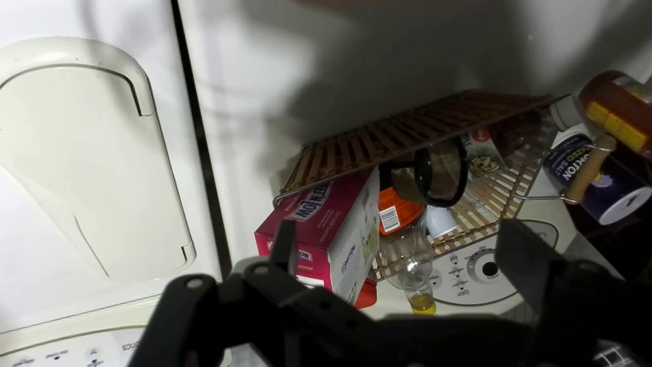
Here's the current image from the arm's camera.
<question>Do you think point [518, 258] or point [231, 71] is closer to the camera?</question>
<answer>point [518, 258]</answer>
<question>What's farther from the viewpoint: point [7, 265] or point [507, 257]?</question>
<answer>point [7, 265]</answer>
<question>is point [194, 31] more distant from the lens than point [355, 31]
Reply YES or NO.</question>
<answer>NO</answer>
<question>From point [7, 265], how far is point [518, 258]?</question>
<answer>50.7 cm</answer>
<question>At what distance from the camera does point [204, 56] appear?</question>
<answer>32.7 cm</answer>
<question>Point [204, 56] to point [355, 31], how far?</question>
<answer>14.4 cm</answer>
